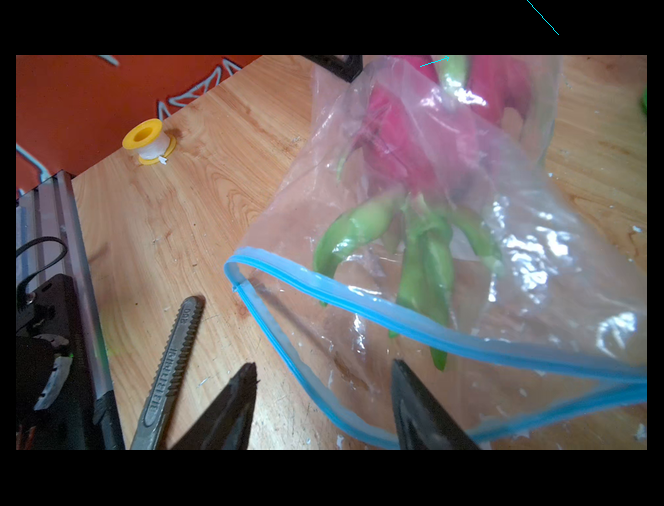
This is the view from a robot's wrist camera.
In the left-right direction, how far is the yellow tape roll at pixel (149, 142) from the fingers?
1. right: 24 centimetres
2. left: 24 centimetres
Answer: 2. left: 24 centimetres
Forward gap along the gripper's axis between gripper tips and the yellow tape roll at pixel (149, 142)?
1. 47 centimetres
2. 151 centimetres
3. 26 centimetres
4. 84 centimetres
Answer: 3. 26 centimetres
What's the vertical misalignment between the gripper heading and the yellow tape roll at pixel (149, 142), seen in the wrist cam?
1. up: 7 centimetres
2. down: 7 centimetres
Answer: 1. up: 7 centimetres
